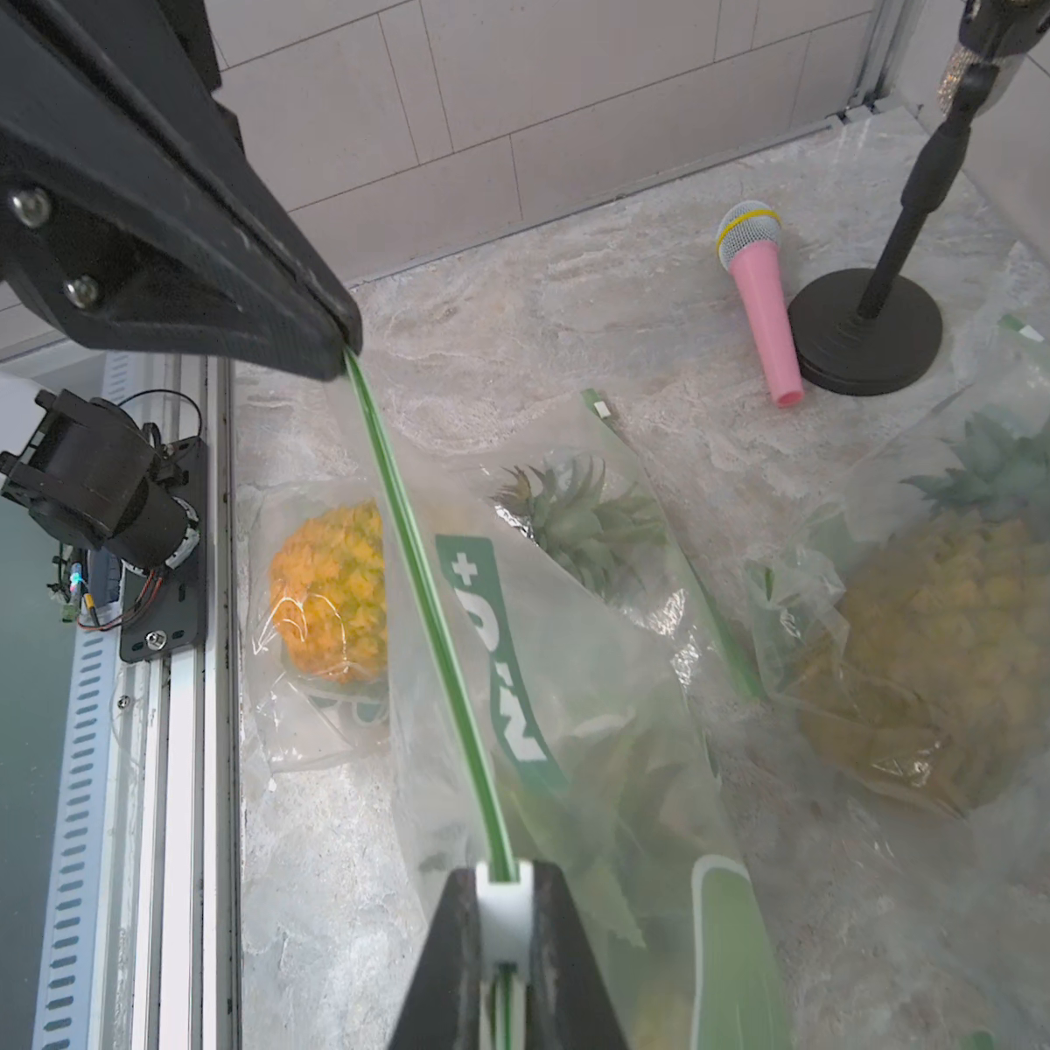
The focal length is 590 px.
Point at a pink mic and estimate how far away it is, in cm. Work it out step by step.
Location: (764, 301)
Opposite edges: (743, 201), (770, 396)
Apparent size = sqrt((770 - 743)^2 + (396 - 201)^2) = 197 px
True size ≈ 16.2 cm
Depth = focal length * true size / apparent size = 590 * 16.2 / 197 = 48.5 cm
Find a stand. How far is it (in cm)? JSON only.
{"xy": [868, 332], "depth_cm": 47.2}
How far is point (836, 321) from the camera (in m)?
0.482
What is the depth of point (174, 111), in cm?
11.7
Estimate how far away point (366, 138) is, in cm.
59.4
